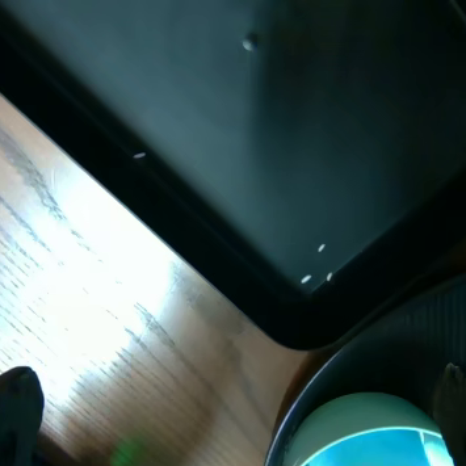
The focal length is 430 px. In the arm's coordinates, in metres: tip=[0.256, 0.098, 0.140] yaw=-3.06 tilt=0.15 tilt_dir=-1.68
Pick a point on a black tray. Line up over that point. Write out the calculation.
Black tray: at (293, 126)
Going straight down, the gripper lands at: (230, 214)
Offset right in the image ≈ 0.033 m
Offset up in the image ≈ 0.048 m
Image right, in the arm's axes = (cos(yaw), sin(yaw)) = (cos(-3.06), sin(-3.06)) = (-0.997, -0.082)
Image up, in the arm's axes = (-sin(yaw), cos(yaw)) = (0.082, -0.997)
Move = offset right · image right + offset up · image up = 0.033 · (-0.997, -0.082) + 0.048 · (0.082, -0.997) = (-0.029, -0.051) m
New position = tip + move = (0.256, 0.098) + (-0.029, -0.051) = (0.227, 0.047) m
Distance to move = √((-0.029)² + (-0.051)²) = 0.059 m
Lined up before the move (within 0.02 m)? 0.059 ≥ 0.02, so no
